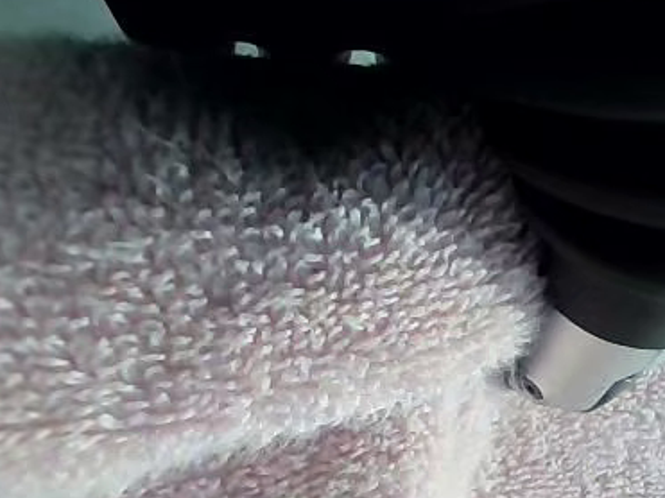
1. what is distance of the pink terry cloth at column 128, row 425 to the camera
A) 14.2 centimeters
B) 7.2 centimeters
B
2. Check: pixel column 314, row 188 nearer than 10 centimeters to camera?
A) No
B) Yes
B
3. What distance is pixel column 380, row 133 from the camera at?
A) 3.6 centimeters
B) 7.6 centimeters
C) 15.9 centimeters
B
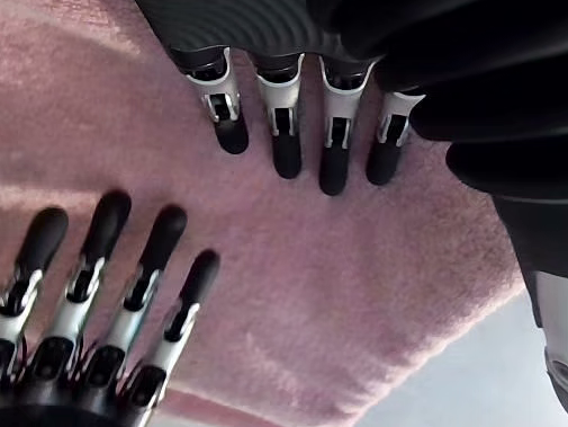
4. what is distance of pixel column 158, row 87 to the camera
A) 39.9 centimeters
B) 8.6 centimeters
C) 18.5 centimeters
C
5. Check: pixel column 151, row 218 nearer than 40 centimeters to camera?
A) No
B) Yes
B
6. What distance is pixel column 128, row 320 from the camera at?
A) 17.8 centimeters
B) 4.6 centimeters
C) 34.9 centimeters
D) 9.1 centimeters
A
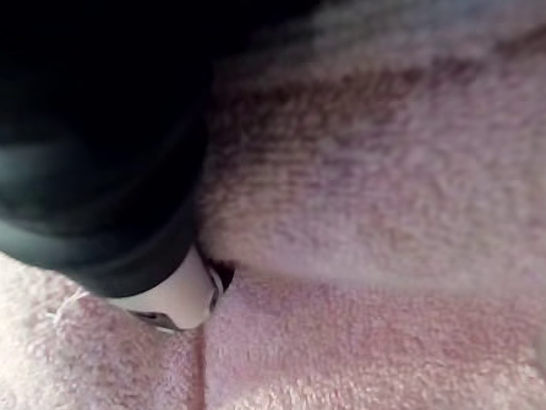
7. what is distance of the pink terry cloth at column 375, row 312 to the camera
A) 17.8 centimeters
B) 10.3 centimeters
B
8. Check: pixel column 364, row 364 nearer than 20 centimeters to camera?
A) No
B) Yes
B
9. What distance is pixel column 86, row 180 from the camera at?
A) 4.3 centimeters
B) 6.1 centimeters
B
